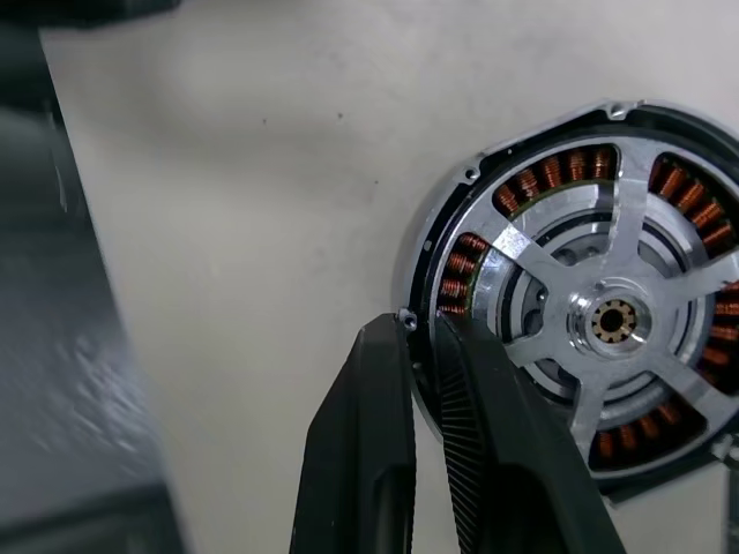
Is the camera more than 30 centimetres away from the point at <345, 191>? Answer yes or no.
No.
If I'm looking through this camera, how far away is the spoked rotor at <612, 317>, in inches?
The camera is 3.8 inches from the spoked rotor at <612, 317>.
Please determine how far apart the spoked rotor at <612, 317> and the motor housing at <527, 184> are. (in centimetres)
It's about 3.4 centimetres.
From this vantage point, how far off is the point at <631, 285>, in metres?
It's roughly 0.096 metres from the lens.
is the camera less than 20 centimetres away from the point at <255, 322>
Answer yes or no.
Yes.
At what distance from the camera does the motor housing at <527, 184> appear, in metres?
I'd say 0.103 metres.
